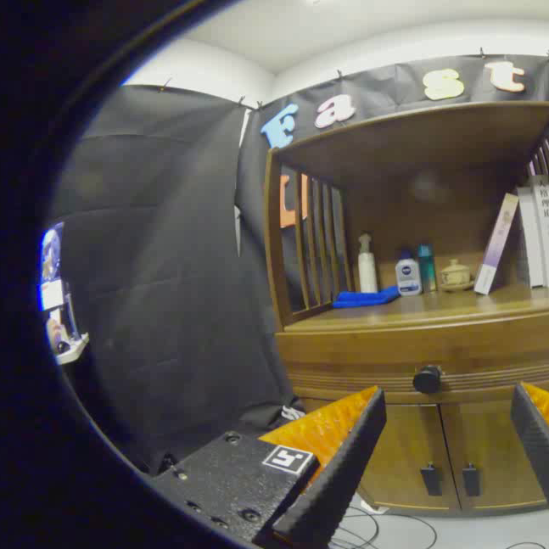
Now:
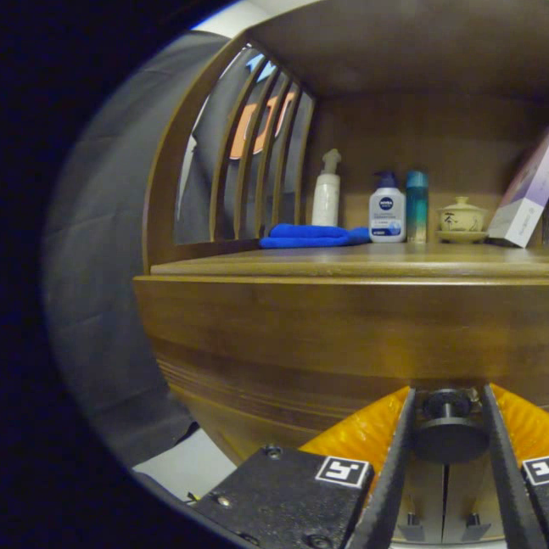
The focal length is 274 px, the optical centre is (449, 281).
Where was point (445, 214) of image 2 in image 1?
[443, 274]
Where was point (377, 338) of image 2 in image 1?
[403, 347]
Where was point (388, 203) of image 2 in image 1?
[407, 270]
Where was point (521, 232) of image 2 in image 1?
[484, 286]
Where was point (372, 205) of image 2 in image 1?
[398, 272]
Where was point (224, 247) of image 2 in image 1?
[314, 311]
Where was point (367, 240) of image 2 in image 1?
[398, 295]
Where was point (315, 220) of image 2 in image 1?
[362, 285]
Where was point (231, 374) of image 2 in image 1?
[339, 371]
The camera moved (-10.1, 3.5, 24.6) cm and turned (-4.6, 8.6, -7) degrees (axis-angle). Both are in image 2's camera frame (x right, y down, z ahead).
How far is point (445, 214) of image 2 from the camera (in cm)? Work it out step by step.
Match in image 1: (443, 274)
Lens distortion: too large to triangulate
Estimated depth ≈ 40.3 cm
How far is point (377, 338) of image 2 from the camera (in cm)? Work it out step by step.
Match in image 1: (403, 347)
Lens distortion: too large to triangulate
Estimated depth ≈ 13.6 cm
